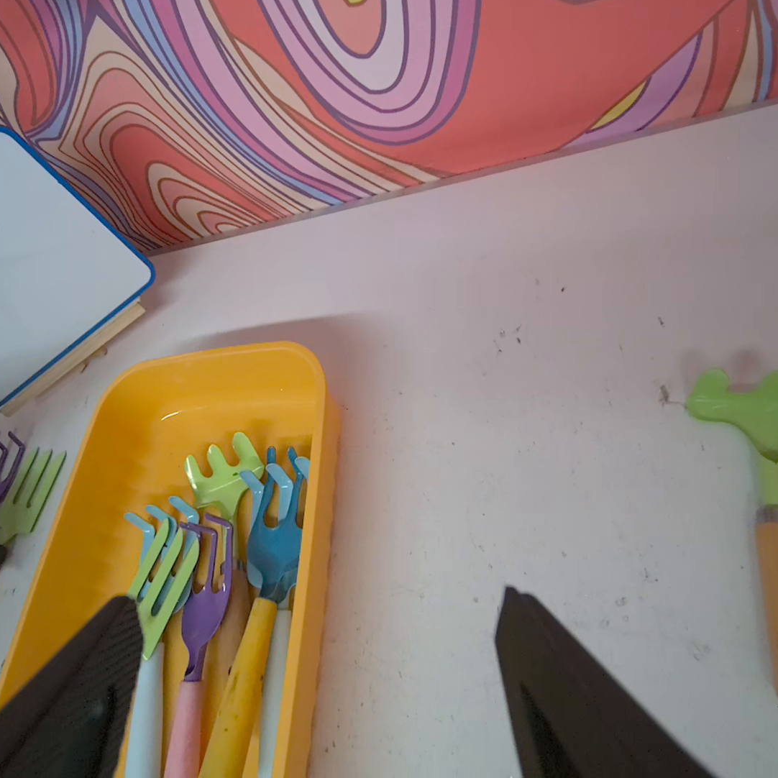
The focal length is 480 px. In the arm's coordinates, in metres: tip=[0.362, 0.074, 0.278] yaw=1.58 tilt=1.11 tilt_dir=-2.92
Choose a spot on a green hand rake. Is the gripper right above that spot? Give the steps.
Green hand rake: at (764, 409)
Going straight down, the gripper lands at: (497, 682)
Offset right in the picture ≈ 0.186 m
Offset up in the picture ≈ 0.131 m
Picture right, in the arm's axes = (cos(yaw), sin(yaw)) = (cos(1.58), sin(1.58)) = (-0.009, 1.000)
Picture up, in the arm's axes = (-sin(yaw), cos(yaw)) = (-1.000, -0.009)
Move = offset right × picture right + offset up × picture up = 0.186 × (-0.009, 1.000) + 0.131 × (-1.000, -0.009) = (-0.133, 0.185) m
Target = tip + move = (0.362, 0.074) + (-0.133, 0.185) = (0.229, 0.259) m
Distance to move = √((-0.133)² + 0.185²) = 0.228 m
Lined up (within 0.02 m)? 0.228 ≥ 0.02, so no
